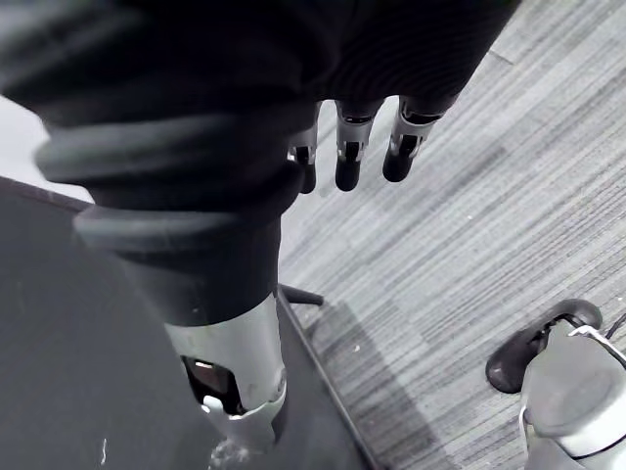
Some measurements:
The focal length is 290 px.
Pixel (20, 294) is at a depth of 21.0 centimetres.
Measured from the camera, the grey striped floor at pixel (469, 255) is 57.3 centimetres away.
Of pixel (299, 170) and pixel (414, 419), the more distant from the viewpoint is pixel (414, 419).
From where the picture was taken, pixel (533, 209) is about 53.5 centimetres away.
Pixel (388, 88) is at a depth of 7.3 centimetres.
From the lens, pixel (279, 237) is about 6.8 centimetres away.
